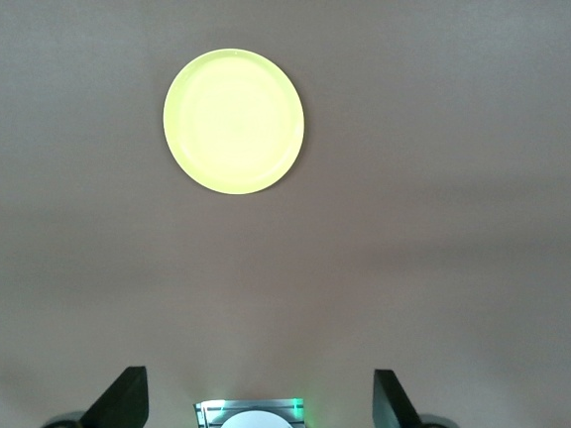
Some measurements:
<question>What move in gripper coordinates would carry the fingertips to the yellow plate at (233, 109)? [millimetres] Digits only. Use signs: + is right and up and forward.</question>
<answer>[-61, 191, 372]</answer>
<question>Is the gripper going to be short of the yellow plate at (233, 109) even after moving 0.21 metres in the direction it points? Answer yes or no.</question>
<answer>yes</answer>
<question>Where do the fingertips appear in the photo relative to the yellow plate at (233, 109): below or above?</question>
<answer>below</answer>
